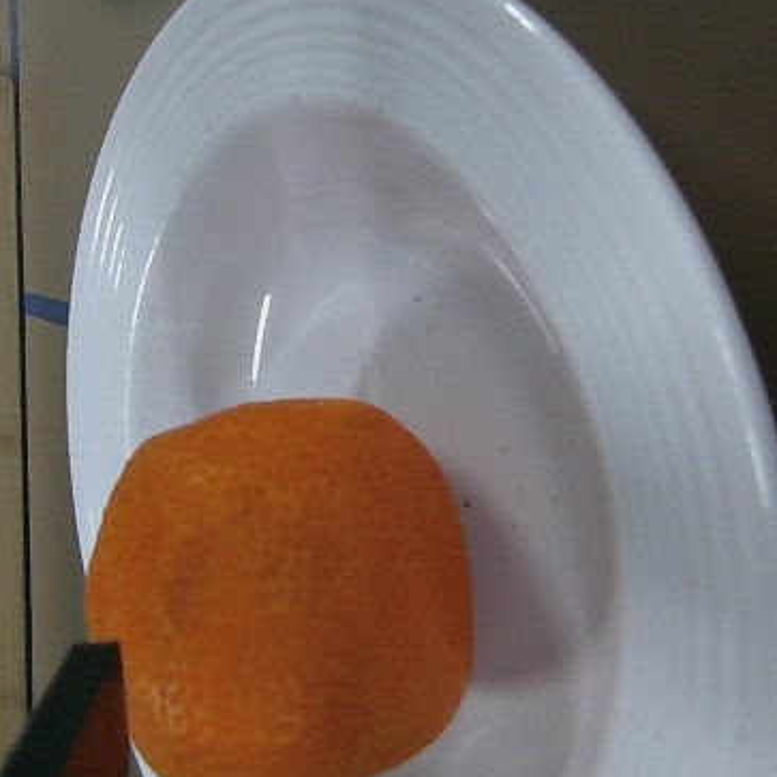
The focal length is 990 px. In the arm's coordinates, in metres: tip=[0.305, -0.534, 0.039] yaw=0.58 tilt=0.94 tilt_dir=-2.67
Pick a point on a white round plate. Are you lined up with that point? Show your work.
White round plate: pixel (371, 189)
Where the gripper would land if lowered vertically: (420, 667)
Offset right in the picture ≈ -0.032 m
Offset up in the picture ≈ 0.081 m
Picture right, in the arm's axes = (cos(yaw), sin(yaw)) = (cos(0.58), sin(0.58)) = (0.836, 0.548)
Picture up, in the arm's axes = (-sin(yaw), cos(yaw)) = (-0.548, 0.836)
Move = offset right × picture right + offset up × picture up = -0.032 × (0.836, 0.548) + 0.081 × (-0.548, 0.836) = (-0.071, 0.050) m
New position = tip + move = (0.305, -0.534) + (-0.071, 0.050) = (0.234, -0.484) m
Distance to move = √((-0.071)² + 0.050²) = 0.087 m
Lined up (within 0.02 m)? 0.087 ≥ 0.02, so no
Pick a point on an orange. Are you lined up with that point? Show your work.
Orange: pixel (281, 591)
Where the gripper would land if lowered vertically: (420, 667)
Offset right in the picture ≈ -0.011 m
Offset up in the picture ≈ 0.013 m
Picture right, in the arm's axes = (cos(yaw), sin(yaw)) = (cos(0.58), sin(0.58)) = (0.836, 0.548)
Picture up, in the arm's axes = (-sin(yaw), cos(yaw)) = (-0.548, 0.836)
Move = offset right × picture right + offset up × picture up = -0.011 × (0.836, 0.548) + 0.013 × (-0.548, 0.836) = (-0.016, 0.005) m
New position = tip + move = (0.305, -0.534) + (-0.016, 0.005) = (0.289, -0.529) m
Distance to move = √((-0.016)² + 0.005²) = 0.017 m
Lined up (within 0.02 m)? 0.017 < 0.02, so yes
